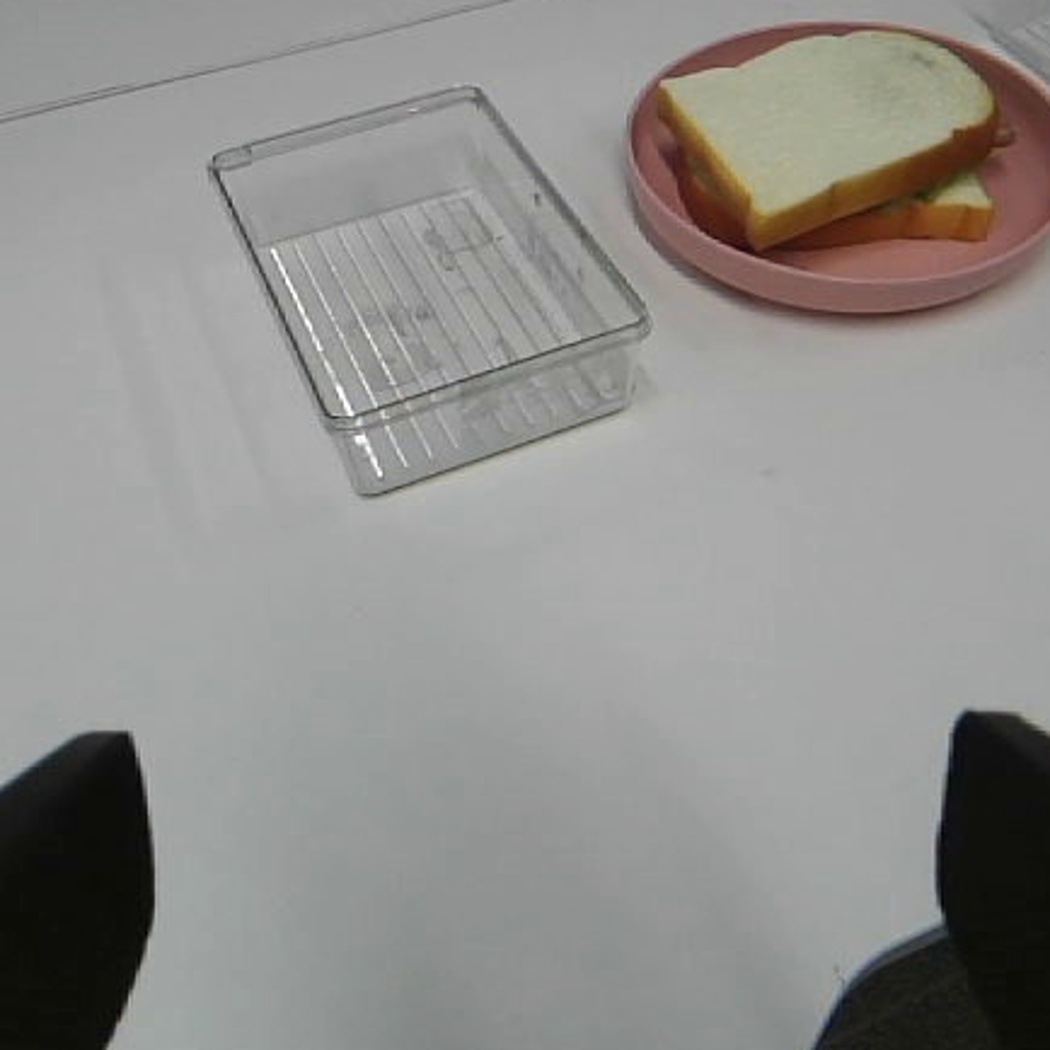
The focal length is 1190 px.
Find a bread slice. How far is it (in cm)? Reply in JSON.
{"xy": [828, 127], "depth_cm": 53.5}
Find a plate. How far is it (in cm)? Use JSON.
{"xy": [1029, 175], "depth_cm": 56.5}
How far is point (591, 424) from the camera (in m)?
0.492
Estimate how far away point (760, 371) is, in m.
0.508
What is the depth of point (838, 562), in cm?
44.1
